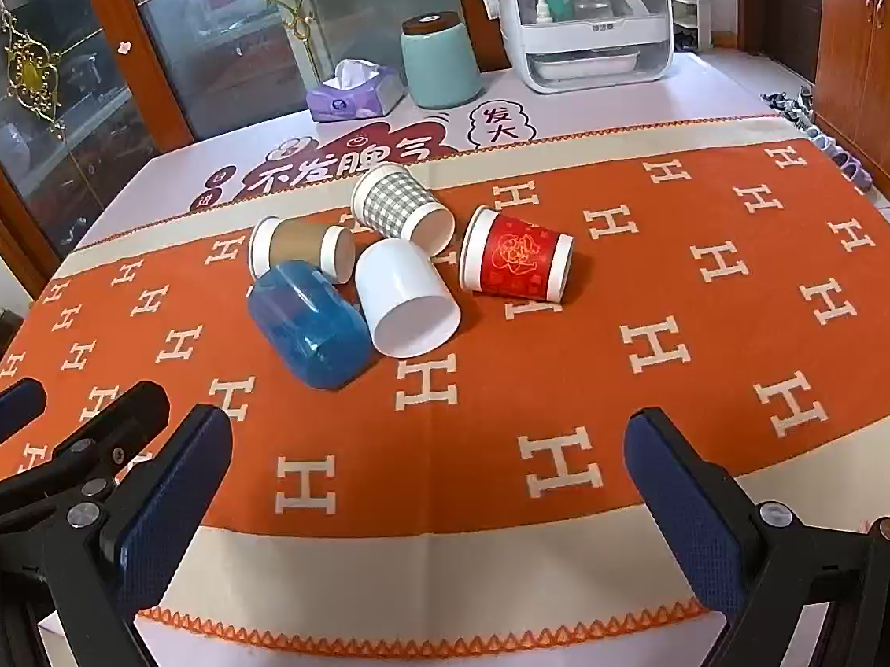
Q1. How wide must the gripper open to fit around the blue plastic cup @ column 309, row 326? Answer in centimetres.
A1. 6.9 cm

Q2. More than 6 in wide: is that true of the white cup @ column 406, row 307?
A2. no

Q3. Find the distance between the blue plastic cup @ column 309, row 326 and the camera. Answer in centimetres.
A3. 35.3 cm

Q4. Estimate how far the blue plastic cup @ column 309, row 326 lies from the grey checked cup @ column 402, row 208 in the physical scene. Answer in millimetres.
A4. 141 mm

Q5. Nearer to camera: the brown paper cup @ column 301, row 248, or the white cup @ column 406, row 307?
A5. the white cup

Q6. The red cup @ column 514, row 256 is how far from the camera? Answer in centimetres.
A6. 35.7 cm

